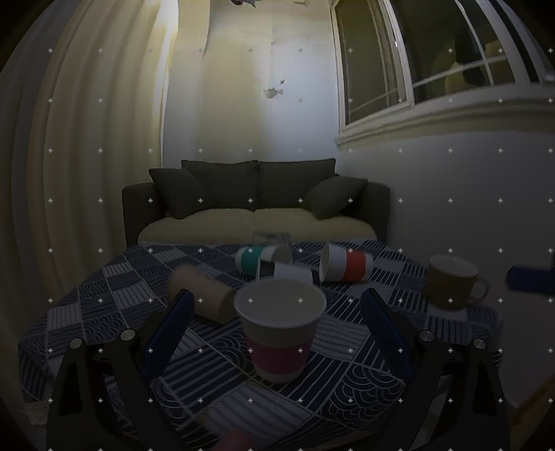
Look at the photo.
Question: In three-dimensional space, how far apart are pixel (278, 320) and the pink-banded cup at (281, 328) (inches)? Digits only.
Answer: 1.4

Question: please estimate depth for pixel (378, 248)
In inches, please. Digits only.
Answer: 22.9

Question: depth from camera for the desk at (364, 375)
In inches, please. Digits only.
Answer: 6.7

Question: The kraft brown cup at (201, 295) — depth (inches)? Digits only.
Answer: 10.1

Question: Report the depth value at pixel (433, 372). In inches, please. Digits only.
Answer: 1.8

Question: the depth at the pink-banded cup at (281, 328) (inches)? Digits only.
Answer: 5.5

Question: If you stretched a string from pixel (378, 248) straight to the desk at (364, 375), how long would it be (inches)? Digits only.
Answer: 18.5

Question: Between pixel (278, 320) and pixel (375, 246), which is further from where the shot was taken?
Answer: pixel (375, 246)

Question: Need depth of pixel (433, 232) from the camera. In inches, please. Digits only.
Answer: 27.7

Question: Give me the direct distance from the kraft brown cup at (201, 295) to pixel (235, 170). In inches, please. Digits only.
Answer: 49.0

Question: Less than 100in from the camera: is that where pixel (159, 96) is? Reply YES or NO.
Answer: YES.

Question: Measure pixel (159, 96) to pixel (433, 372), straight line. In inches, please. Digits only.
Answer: 80.1

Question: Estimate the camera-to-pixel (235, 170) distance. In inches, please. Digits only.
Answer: 54.5

